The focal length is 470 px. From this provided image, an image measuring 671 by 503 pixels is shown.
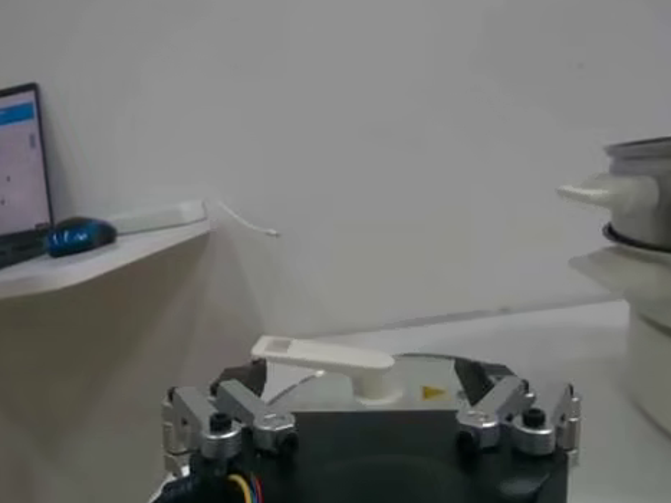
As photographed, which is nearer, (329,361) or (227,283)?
(329,361)

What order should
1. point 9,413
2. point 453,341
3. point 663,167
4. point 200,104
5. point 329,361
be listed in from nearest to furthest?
point 663,167 → point 329,361 → point 453,341 → point 200,104 → point 9,413

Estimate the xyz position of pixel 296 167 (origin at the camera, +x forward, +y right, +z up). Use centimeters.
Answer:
(68.5, -5.6, 12.1)

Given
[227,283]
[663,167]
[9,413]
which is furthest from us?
[9,413]

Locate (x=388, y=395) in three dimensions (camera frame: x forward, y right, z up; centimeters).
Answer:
(44.7, 5.0, -13.7)

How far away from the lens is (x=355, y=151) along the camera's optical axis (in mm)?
670

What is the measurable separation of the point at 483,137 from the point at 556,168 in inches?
4.26

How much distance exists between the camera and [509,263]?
67.1cm

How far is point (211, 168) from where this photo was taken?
27.60 inches

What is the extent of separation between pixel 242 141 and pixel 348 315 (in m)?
0.30

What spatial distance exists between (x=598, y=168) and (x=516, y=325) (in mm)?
238

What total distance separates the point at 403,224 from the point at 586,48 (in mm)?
329

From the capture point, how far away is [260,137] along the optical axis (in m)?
0.68

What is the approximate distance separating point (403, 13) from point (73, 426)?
84.8cm

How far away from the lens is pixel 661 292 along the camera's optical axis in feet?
1.02

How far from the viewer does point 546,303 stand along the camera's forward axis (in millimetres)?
672

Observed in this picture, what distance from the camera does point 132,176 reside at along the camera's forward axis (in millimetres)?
719

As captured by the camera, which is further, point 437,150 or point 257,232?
point 257,232

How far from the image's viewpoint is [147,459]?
80.8 centimetres

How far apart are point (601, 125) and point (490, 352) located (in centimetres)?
33.7

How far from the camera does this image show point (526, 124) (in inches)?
24.95

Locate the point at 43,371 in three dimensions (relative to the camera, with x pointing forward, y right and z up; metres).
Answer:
(0.803, -0.500, -0.205)

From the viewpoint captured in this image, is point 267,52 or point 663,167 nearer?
point 663,167
